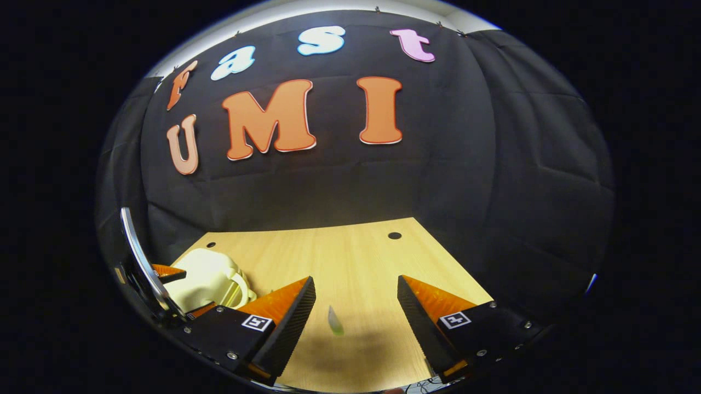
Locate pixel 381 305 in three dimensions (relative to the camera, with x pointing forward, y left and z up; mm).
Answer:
(350, -72, -276)

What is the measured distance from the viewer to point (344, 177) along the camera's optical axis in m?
0.672

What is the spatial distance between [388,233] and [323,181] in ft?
1.123

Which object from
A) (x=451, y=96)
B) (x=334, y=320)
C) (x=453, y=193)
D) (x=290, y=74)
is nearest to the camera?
(x=334, y=320)

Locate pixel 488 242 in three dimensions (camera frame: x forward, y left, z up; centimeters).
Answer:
(61.8, -63.7, -20.9)

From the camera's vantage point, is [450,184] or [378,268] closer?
[378,268]

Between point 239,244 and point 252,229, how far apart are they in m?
0.122

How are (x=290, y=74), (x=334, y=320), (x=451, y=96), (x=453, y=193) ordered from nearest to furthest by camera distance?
(x=334, y=320) → (x=290, y=74) → (x=451, y=96) → (x=453, y=193)

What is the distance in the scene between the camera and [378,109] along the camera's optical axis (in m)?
0.549

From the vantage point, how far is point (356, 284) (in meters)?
0.430

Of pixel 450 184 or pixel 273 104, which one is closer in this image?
pixel 273 104

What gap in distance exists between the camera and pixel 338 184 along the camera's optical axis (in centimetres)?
68.5

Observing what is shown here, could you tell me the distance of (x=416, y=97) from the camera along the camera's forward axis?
0.532 metres

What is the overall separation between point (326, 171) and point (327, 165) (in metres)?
0.027

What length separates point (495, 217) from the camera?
1.905 feet

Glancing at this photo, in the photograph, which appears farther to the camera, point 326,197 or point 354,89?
point 326,197

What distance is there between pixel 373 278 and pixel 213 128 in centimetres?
83.0

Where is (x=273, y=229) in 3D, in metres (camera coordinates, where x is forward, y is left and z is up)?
(0.760, 0.360, -0.141)

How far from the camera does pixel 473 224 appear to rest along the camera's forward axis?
669 millimetres

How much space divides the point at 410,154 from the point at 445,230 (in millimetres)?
460

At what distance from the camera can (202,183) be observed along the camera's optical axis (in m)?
0.585

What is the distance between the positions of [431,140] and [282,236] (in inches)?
30.73

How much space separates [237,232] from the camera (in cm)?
75.4
